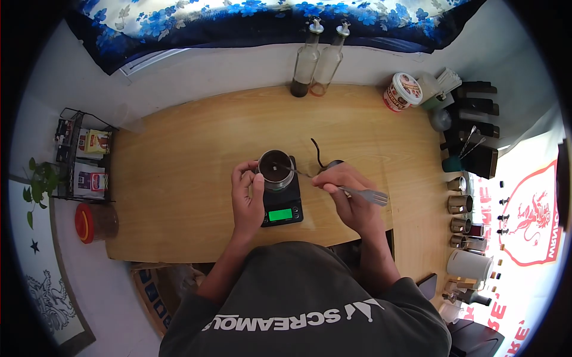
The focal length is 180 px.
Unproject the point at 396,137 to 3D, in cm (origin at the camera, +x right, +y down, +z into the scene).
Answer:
(40.1, -18.2, 59.3)

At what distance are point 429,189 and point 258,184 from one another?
668 mm

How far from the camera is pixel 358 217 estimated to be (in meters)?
0.25

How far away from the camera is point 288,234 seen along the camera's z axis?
50.7cm

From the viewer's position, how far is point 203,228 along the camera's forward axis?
0.50 m

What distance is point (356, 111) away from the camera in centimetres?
59.2

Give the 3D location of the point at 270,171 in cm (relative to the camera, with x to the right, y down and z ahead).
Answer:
(-4.0, -2.7, 36.6)

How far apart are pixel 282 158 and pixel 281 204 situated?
0.663 ft

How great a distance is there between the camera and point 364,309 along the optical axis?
187 mm

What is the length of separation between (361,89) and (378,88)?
0.09m

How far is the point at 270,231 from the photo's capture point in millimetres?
501

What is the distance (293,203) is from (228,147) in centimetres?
26.2

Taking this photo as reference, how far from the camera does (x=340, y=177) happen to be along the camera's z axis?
0.22 m

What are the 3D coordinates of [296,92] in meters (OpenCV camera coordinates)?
(0.022, -0.306, 0.549)

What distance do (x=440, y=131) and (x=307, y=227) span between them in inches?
29.69

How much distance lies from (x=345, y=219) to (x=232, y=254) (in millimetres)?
231

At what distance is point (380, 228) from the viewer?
0.885ft

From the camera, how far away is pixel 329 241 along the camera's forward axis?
521mm
